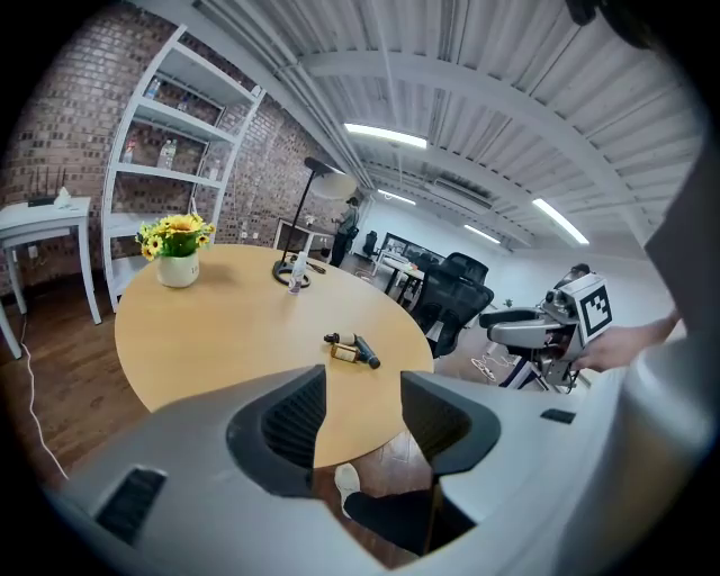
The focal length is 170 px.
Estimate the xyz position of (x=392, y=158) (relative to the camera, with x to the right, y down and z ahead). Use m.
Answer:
(0.684, -3.036, 3.537)

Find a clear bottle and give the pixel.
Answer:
(296,275)

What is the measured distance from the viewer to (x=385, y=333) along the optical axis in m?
0.546

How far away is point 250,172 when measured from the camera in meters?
1.874

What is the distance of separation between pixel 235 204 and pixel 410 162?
367.1cm

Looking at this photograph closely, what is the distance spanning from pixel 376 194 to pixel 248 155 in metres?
4.126

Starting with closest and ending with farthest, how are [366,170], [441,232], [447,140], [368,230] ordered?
[447,140] < [366,170] < [441,232] < [368,230]

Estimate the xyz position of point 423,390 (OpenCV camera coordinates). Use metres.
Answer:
(0.035, 0.063, 0.087)

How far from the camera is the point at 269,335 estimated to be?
0.336 m

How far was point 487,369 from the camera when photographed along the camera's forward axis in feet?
6.760

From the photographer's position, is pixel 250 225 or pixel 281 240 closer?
pixel 250 225

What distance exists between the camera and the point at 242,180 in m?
1.824

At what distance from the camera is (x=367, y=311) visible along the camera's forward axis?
2.167 ft

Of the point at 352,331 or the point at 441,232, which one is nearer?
the point at 352,331

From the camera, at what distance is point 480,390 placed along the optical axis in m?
0.065

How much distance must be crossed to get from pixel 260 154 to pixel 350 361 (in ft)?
9.481

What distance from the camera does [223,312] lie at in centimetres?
32.7

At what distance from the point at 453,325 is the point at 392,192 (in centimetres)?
492.2
